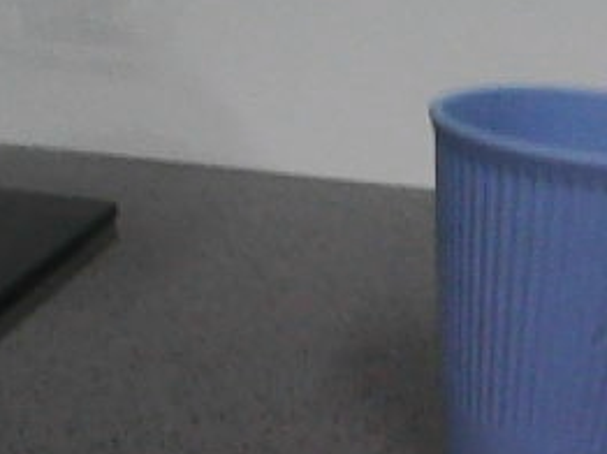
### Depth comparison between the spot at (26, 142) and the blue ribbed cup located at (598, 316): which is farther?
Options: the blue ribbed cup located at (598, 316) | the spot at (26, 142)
the spot at (26, 142)

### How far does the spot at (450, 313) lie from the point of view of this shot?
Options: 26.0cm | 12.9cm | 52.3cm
26.0cm

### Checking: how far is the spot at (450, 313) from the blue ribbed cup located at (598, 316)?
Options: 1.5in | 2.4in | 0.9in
1.5in

